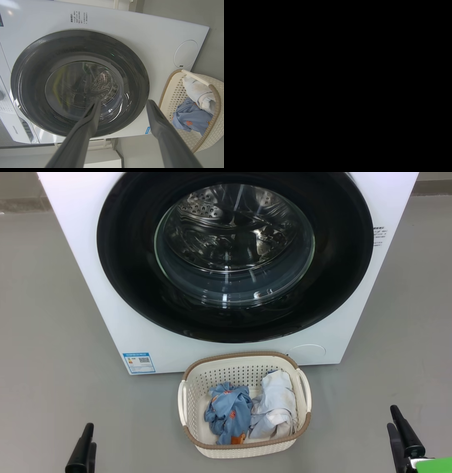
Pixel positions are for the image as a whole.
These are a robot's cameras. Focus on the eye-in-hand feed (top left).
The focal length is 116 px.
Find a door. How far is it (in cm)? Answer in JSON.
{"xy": [28, 70], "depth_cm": 33.5}
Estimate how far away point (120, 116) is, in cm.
50.6
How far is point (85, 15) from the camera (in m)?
0.31
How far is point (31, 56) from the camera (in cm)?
30.8
